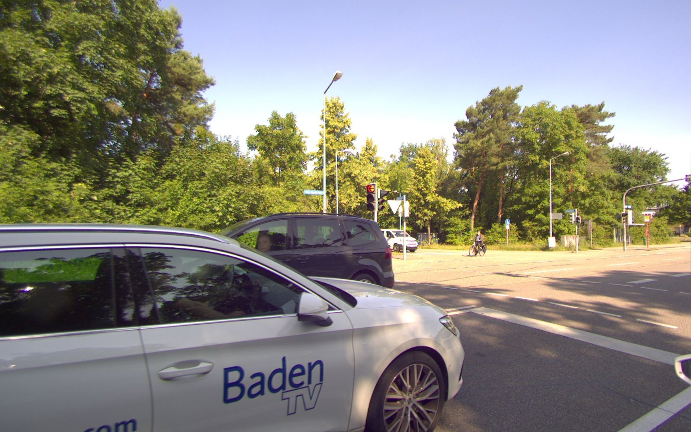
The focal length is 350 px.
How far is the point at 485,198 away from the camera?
45.5 metres

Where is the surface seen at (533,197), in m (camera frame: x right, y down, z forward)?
(19.12, -2.14, 36.51)

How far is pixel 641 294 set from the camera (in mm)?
7744

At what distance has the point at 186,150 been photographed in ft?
56.8

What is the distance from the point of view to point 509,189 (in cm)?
4469

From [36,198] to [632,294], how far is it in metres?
18.2

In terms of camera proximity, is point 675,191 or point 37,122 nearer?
point 37,122

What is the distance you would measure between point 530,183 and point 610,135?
14571mm

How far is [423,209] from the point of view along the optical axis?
38.1 meters

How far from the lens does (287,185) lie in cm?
2290

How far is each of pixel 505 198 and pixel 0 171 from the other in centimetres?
4999

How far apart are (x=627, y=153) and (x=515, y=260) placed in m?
50.0

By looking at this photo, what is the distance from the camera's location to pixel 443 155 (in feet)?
164

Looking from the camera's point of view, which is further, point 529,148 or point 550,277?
point 529,148

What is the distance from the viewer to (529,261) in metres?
16.5

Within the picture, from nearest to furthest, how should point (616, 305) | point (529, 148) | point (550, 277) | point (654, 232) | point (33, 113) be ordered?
point (616, 305) → point (550, 277) → point (33, 113) → point (529, 148) → point (654, 232)

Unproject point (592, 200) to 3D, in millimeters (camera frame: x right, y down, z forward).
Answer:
(28533, -2067, 41330)

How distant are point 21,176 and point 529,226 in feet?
127

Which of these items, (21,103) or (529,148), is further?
(529,148)

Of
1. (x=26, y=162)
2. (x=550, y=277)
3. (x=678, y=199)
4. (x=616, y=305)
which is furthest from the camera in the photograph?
(x=678, y=199)

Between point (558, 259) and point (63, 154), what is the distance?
84.6 feet

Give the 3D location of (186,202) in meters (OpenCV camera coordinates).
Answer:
(-7.07, -0.66, 15.47)

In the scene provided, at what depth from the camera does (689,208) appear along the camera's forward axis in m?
52.9
